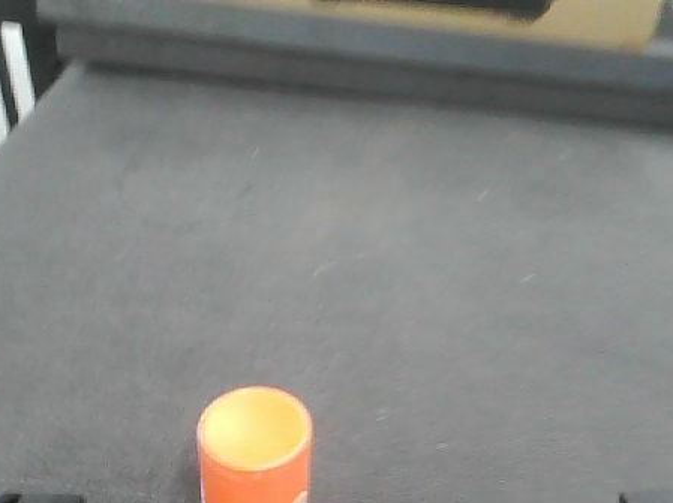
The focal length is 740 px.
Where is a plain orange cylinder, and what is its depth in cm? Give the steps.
Position in the image: (255, 430)
Endpoints: (201, 485), (308, 485)
Size in the image = 308 − 201 = 107 px
Real size ≈ 4.2 cm
Distance from the camera = focal length × real size / size in the image = 740 × 4.2 / 107 = 29.0 cm
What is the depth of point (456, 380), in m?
0.44
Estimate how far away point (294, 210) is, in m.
0.56
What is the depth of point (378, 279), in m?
0.51
